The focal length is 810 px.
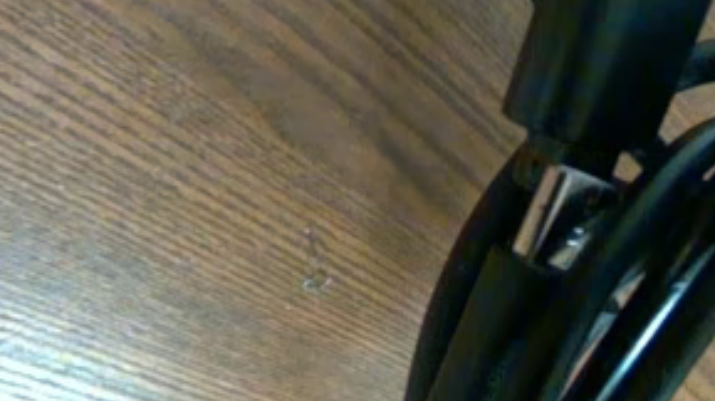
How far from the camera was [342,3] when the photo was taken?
0.548ft

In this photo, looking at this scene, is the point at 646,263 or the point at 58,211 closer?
the point at 646,263

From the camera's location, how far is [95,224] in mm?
156

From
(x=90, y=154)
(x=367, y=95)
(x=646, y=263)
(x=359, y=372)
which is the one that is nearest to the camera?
(x=646, y=263)

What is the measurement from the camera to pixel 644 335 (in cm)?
8.2

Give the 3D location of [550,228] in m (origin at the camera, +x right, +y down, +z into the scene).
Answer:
(0.021, 0.003, 0.087)

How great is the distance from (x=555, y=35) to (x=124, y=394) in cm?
12.5

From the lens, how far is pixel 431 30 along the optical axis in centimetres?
18.1

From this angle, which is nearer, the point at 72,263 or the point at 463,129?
the point at 72,263

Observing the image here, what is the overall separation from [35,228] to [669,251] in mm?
113

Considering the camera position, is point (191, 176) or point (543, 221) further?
point (191, 176)

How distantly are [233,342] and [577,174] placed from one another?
0.374 ft

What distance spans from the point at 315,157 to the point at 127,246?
43 mm

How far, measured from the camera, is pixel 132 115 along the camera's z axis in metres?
0.153

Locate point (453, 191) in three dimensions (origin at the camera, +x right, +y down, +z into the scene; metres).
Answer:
(0.025, -0.002, 0.203)

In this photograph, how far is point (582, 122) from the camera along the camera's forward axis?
0.087m

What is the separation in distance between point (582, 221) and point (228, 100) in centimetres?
9.2

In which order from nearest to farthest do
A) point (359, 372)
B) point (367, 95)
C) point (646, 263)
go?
point (646, 263) < point (367, 95) < point (359, 372)

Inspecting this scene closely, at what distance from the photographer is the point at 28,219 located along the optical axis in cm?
15.0

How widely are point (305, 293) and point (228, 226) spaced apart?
27 mm

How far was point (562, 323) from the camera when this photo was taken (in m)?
0.080

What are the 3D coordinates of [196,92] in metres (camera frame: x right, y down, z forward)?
(-0.030, -0.020, 0.158)

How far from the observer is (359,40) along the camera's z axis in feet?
0.565
